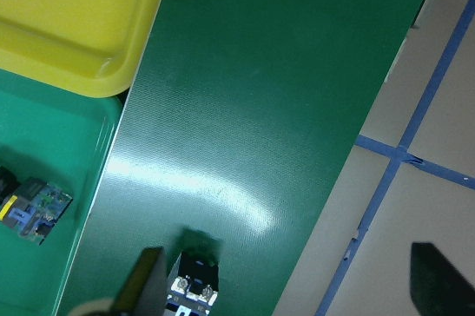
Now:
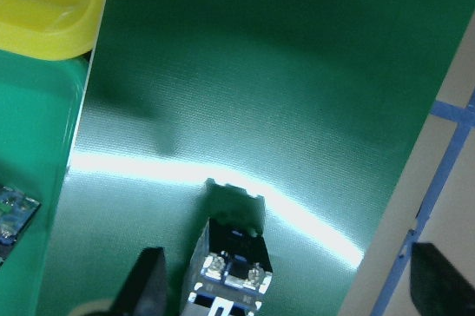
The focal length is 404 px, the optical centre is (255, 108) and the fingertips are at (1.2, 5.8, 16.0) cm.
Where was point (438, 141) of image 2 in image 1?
[375, 170]
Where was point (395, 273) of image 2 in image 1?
[340, 273]
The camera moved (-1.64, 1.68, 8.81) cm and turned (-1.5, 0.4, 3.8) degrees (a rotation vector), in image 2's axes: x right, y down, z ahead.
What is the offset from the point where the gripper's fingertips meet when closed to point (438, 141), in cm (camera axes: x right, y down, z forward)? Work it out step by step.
In image 1: (375, 170)
Lens distortion: small
Without the rotation = (375, 170) rotated by (1.5, -0.4, -3.8) degrees = (375, 151)
Shift in x = 375 - 438 = -63 px
Pixels from centre = 375 - 255 = 120 px
Depth = (focal length × move right - pixels from centre × move ahead) / shift = (404 × (-1.64) - 120 × 8.81) / (-63) = (-662.56 - 1057.2) / (-63) = -1719.76 / (-63) = 27.3 cm
Right of the camera = (x - centre x) × depth / focal length = (438 - 255) × 27.3 / 404 = 12.4 cm
Down from the camera = (y - centre y) × depth / focal length = (141 - 108) × 27.3 / 404 = 2.2 cm
Offset = (right, down, depth) - fingertips = (12.4, 2.2, 27.3) - (1.2, 5.8, 16.0) = (11.2, -3.6, 11.3) cm
Between the fingers? no
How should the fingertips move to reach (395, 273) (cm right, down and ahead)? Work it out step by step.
In image 1: (340, 273)
Lens distortion: small
Without the rotation = (340, 273) rotated by (1.5, -0.4, -3.8) degrees = (346, 255)
Shift in x = 346 - 395 = -49 px
Pixels from centre = 346 - 255 = 91 px
Depth = (focal length × move right - pixels from centre × move ahead) / shift = (404 × (-1.64) - 91 × 8.81) / (-49) = (-662.56 - 801.71) / (-49) = -1464.27 / (-49) = 29.9 cm
Right of the camera = (x - centre x) × depth / focal length = (395 - 255) × 29.9 / 404 = 10.4 cm
Down from the camera = (y - centre y) × depth / focal length = (273 - 108) × 29.9 / 404 = 12.2 cm
Offset = (right, down, depth) - fingertips = (10.4, 12.2, 29.9) - (1.2, 5.8, 16.0) = (9.2, 6.4, 13.9) cm
Between the fingers? no
